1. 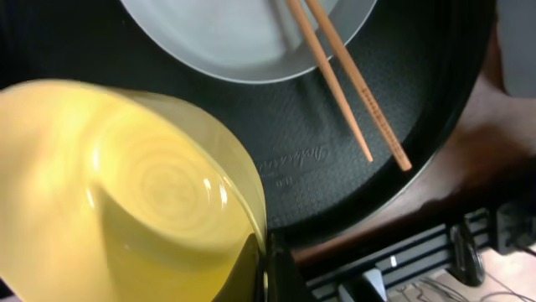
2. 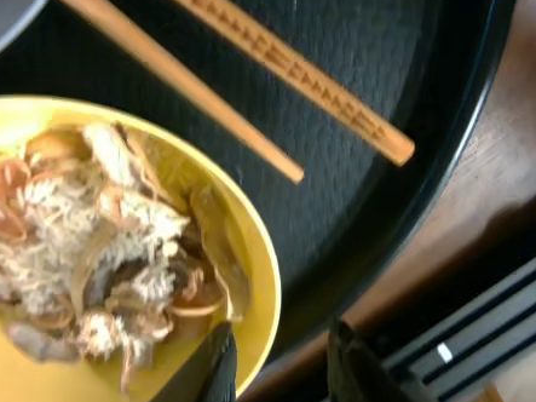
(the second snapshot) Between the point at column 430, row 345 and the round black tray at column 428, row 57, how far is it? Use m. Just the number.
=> 0.130
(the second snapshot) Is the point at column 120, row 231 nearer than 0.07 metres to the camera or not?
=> No.
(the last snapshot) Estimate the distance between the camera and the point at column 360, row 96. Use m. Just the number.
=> 0.150
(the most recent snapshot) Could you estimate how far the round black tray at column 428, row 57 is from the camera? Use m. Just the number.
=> 0.146
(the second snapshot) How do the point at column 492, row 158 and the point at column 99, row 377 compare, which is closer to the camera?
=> point at column 99, row 377
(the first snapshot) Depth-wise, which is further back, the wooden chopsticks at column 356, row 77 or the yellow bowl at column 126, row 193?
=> wooden chopsticks
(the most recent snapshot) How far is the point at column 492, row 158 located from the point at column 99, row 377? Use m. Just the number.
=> 0.184
